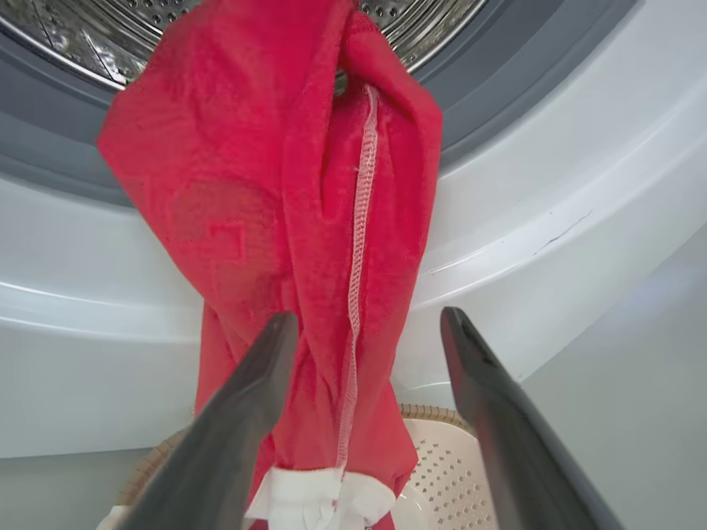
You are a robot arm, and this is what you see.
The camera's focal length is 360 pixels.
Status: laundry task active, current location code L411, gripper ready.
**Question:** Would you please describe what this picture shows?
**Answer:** A red garment with a pale seam and a white band hangs out of the metal drum of a washing machine over a perforated white basket, with two dark gripper fingers in front.

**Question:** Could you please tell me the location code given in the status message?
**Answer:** L411

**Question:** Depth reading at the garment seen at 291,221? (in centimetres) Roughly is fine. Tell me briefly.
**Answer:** Roughly 13 centimeters.

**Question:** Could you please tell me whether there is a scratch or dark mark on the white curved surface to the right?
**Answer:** Yes, there is.

